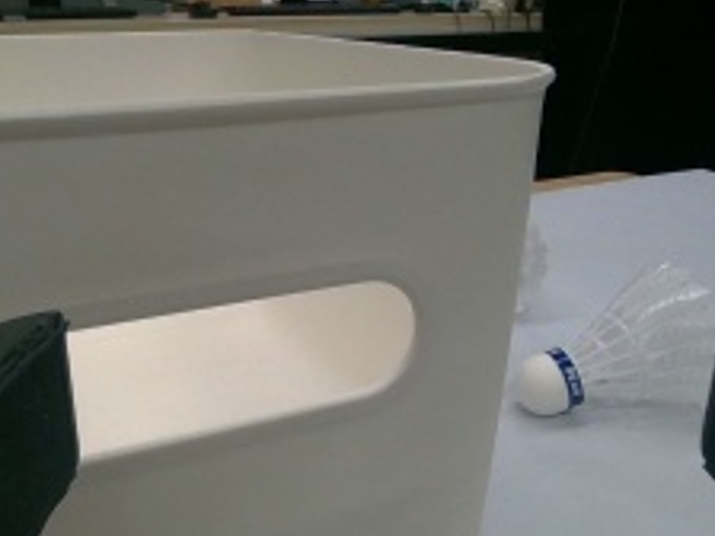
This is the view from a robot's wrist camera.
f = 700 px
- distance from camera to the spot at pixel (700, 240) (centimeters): 51.4
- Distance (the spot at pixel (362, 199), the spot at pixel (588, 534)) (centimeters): 15.8
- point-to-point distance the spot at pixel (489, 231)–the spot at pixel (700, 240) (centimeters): 42.2
